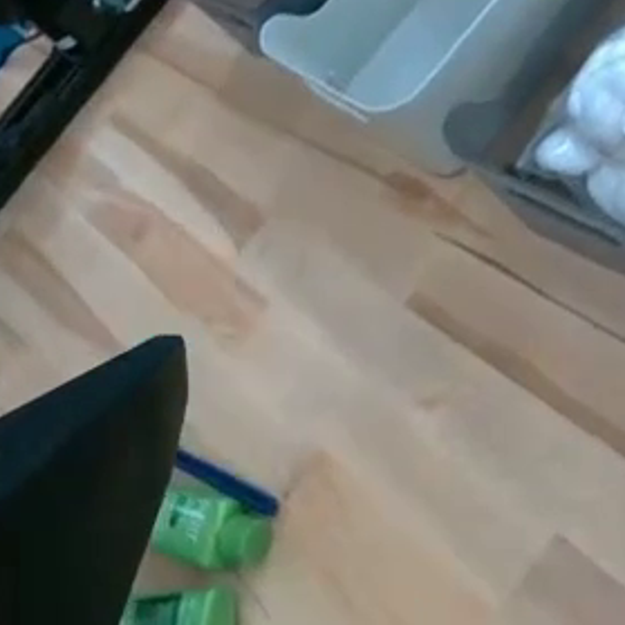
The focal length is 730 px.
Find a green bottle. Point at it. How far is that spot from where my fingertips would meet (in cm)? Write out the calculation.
Where the fingertips would meet: at (445, 375), depth ≈ 10.9 cm
Green bottle: at (207, 534), depth ≈ 37.1 cm
Forward = object depth - fingertip depth = 37.1 - 10.9 = 26.2 cm
Right of the fingertips ≈ -9.6 cm
Down from the fingertips ≈ 12.6 cm
Straight-line distance = √(forward² + right² + down²) = √(26.2² + (-9.6)² + 12.6²) = 30.6 cm
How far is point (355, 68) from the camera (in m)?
0.495
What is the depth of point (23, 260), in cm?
59.8
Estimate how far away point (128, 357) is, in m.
0.097
